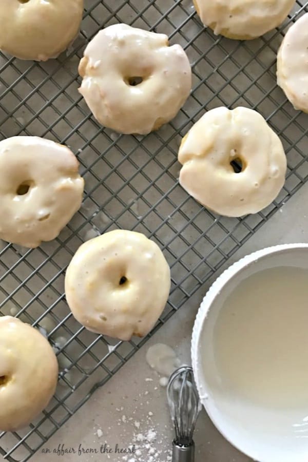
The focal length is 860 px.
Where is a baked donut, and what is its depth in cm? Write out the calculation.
Pixel: (134, 78)
Edge pixels: (84, 53), (182, 104)
Span in the image = √((182 − 84)² + (104 − 53)²) = 110 px
Real span ≈ 7.6 cm
Depth = focal length × real span / span in the image = 860 × 7.6 / 110 = 59.4 cm
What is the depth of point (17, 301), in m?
0.623
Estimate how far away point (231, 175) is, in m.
0.599
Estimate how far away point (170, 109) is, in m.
0.600
